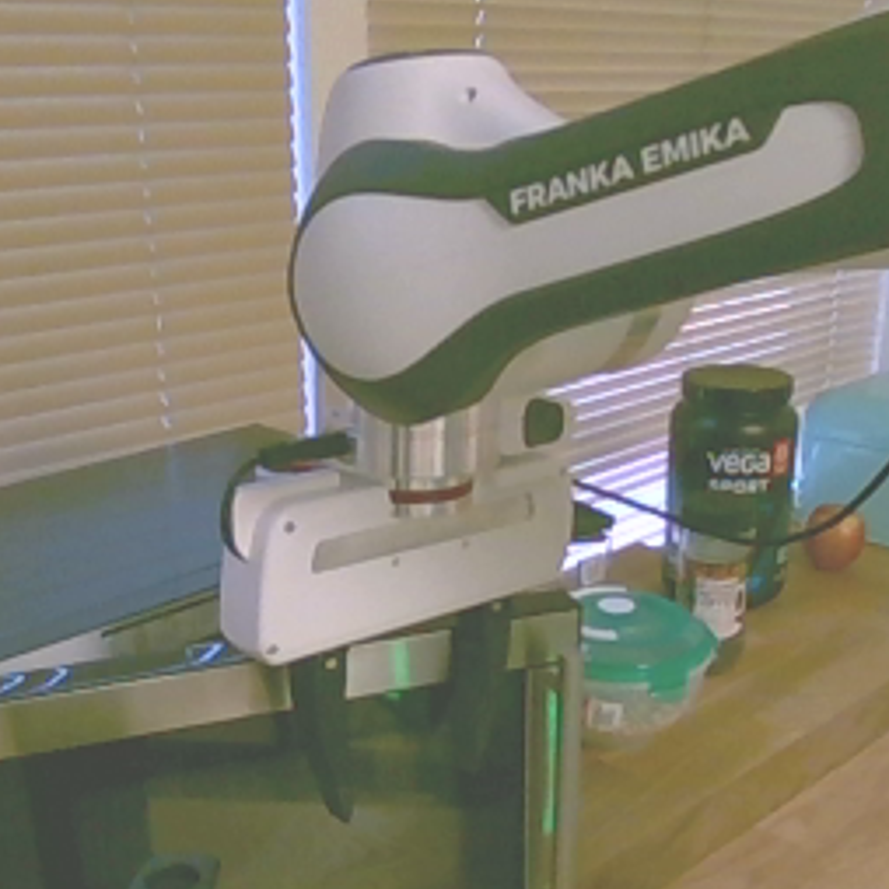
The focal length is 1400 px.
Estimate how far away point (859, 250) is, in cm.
40.4
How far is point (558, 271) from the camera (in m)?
0.445
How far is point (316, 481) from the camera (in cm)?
62.6
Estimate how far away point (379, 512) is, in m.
0.639
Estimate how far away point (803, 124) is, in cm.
39.4
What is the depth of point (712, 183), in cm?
41.1
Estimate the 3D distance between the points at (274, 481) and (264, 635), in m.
0.067
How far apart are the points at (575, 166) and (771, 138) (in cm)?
6.3
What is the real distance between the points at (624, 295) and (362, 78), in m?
0.206
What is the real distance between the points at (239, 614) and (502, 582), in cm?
14.9
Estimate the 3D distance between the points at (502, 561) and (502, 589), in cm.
1.6
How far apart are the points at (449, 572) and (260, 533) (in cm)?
11.3
